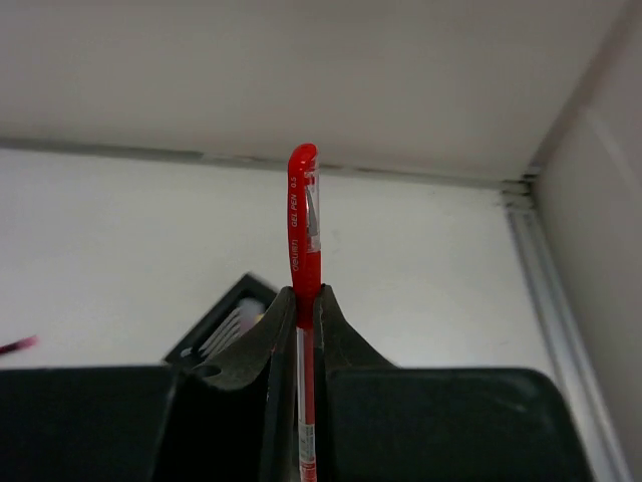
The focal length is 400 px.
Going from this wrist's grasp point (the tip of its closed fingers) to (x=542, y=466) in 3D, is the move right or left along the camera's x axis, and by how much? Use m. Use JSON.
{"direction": "right", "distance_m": 0.021}

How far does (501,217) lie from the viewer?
1.970 ft

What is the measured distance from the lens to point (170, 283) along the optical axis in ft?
1.643

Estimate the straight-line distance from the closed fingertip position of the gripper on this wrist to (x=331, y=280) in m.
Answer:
0.369

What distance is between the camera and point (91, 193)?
58.5 centimetres

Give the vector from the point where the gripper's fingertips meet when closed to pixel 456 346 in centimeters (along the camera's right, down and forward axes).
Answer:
(16.5, 10.4, 32.2)

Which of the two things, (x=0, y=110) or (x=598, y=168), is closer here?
(x=598, y=168)

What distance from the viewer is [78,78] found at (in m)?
0.563

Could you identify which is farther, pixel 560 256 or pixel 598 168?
pixel 560 256

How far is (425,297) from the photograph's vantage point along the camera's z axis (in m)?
0.509

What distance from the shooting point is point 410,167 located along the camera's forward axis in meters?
0.664

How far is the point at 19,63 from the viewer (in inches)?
21.60

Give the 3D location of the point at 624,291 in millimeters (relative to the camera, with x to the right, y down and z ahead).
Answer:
(351, 56, 456)

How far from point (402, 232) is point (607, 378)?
0.303m

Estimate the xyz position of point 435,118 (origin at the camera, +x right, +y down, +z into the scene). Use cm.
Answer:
(16.9, -18.7, 59.1)

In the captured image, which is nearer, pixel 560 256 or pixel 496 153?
pixel 560 256

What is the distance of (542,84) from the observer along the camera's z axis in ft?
1.775

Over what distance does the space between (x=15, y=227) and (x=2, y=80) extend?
0.221 metres

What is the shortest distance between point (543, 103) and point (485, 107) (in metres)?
0.081

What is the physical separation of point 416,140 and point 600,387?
412 mm

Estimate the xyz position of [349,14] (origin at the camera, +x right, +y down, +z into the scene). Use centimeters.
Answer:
(3.2, -27.9, 48.0)

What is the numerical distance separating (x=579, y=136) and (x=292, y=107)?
1.357 feet

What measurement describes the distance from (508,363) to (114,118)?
65.8cm

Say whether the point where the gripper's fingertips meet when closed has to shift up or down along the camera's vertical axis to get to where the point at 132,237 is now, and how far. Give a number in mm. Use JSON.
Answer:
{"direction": "up", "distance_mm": 28}

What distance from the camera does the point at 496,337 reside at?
481 millimetres

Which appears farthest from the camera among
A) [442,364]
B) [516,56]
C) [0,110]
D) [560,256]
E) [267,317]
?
[0,110]

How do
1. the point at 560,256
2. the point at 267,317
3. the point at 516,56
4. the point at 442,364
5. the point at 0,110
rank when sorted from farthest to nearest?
1. the point at 0,110
2. the point at 560,256
3. the point at 516,56
4. the point at 442,364
5. the point at 267,317
